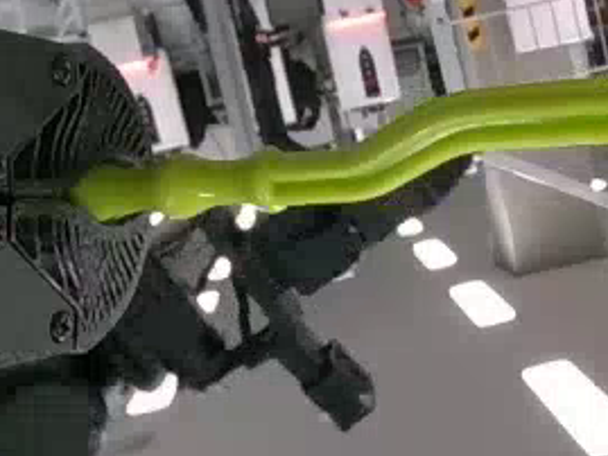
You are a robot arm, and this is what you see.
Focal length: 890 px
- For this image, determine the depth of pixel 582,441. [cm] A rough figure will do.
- 383 cm
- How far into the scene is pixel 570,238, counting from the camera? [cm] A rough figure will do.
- 679 cm
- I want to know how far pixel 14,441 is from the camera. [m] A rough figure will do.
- 0.57 m
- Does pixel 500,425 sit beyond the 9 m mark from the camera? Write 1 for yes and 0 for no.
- 0
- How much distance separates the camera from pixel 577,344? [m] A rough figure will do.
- 4.94 m
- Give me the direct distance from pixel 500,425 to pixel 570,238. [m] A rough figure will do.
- 2.97 m
